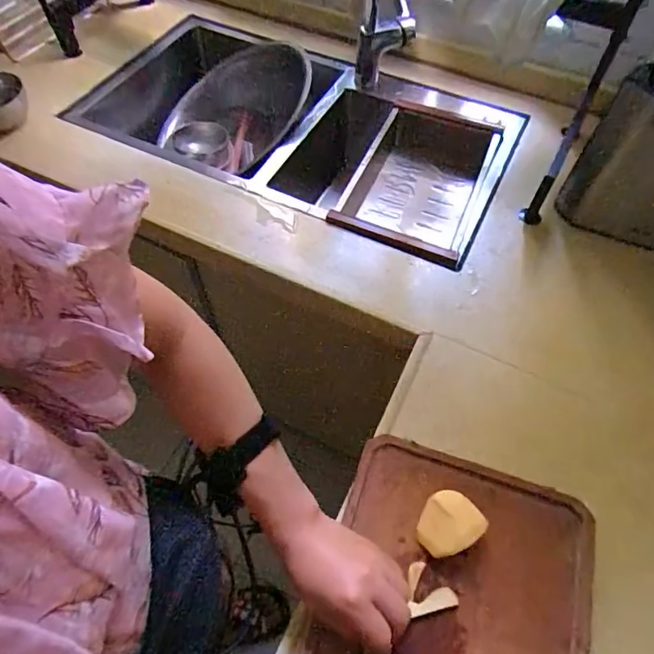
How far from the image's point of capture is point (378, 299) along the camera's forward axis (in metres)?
0.657

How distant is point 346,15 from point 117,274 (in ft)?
2.968

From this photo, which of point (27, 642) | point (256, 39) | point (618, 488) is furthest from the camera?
point (256, 39)

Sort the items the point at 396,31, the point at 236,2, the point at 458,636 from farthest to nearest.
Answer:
the point at 236,2
the point at 396,31
the point at 458,636

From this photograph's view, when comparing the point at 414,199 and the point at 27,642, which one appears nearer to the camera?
the point at 27,642

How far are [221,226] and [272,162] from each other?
0.158 meters

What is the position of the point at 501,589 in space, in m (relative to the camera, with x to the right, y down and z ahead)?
(0.167, 0.250, 0.462)

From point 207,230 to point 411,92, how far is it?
1.629 feet

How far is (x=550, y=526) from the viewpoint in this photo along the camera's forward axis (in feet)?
1.591

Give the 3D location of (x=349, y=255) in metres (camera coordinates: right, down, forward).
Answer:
(0.032, -0.103, 0.698)

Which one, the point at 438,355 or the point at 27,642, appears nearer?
the point at 27,642

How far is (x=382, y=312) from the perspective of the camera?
2.130ft

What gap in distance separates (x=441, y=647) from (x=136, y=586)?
0.271m

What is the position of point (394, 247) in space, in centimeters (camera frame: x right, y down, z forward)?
(9.8, -11.6, 70.7)

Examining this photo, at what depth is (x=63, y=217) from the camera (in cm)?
28.0

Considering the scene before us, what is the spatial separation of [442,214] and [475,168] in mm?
132

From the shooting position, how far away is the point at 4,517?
0.224m

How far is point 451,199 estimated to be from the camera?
2.794 ft

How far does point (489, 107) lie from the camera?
2.883 feet

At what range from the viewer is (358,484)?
508mm

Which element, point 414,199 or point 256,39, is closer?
point 414,199

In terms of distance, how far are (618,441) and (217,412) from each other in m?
0.460

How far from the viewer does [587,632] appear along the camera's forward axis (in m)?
0.441
